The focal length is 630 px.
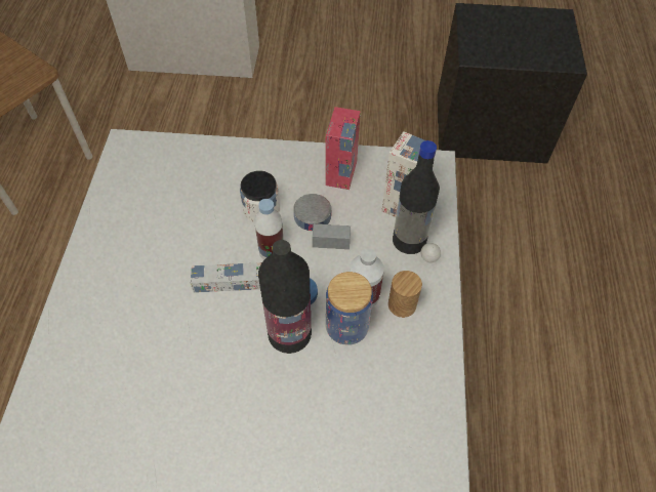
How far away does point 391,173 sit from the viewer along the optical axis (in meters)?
1.324

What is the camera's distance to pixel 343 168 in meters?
1.417

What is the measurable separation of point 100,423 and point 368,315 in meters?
0.534

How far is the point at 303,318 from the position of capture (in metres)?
1.149

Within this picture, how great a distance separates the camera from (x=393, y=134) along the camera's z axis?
2787 millimetres

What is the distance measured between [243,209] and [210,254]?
126mm

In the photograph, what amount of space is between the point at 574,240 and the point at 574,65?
0.666m

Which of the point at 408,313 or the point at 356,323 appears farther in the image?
the point at 408,313

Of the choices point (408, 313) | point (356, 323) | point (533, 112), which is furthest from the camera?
point (533, 112)

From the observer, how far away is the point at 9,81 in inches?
90.15

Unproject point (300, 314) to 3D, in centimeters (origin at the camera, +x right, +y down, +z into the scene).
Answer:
(-4.9, 12.2, 112.7)

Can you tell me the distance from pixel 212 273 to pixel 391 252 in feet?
1.268

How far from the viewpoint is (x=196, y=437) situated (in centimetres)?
115.1

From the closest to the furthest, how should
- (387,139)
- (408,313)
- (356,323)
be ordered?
(356,323), (408,313), (387,139)

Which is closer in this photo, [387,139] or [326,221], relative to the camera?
[326,221]

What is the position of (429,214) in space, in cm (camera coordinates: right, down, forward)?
(20.6, -6.3, 127.1)

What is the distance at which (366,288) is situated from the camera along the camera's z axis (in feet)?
3.793

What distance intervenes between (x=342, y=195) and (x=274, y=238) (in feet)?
0.815

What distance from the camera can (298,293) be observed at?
1.063 m

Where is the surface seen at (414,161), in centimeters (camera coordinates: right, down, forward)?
(17.4, -16.9, 126.2)

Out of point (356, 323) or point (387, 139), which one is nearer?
point (356, 323)

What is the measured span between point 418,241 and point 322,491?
53.9 cm

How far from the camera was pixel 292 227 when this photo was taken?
55.73 inches
